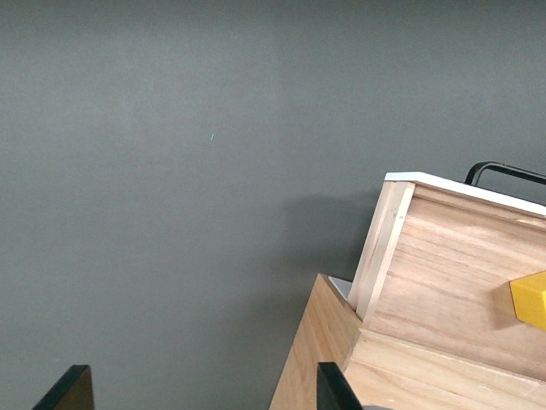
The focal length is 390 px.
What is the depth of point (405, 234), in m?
0.44
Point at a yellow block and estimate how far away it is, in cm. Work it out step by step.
Location: (527, 289)
Endpoints: (528, 276), (528, 322)
Size in pixels = 322 − 276 = 46 px
Actual size ≈ 5.2 cm
Distance = focal length × actual size / size in pixels = 390 × 5.2 / 46 = 44.1 cm
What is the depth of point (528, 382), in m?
0.38
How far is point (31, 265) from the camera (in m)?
0.59
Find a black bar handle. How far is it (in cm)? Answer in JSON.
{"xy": [476, 171], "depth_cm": 39.8}
